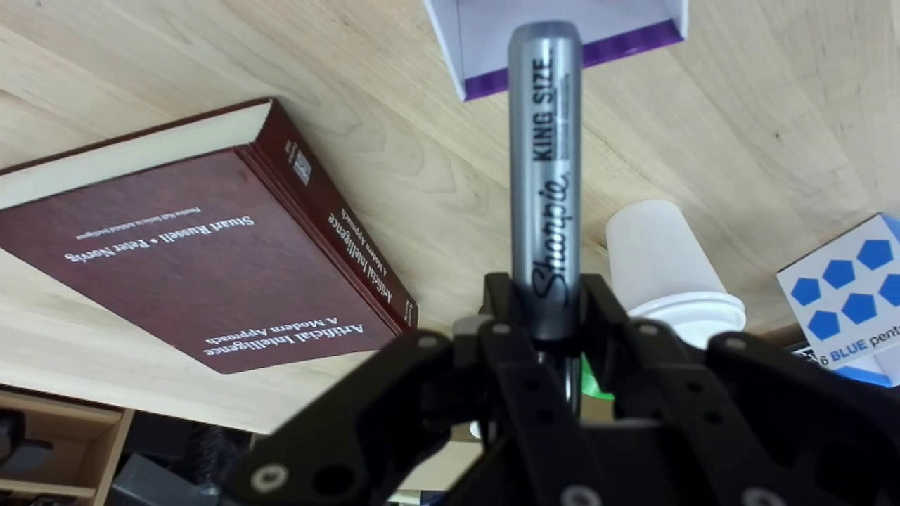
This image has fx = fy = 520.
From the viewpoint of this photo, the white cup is 32.4 cm away.
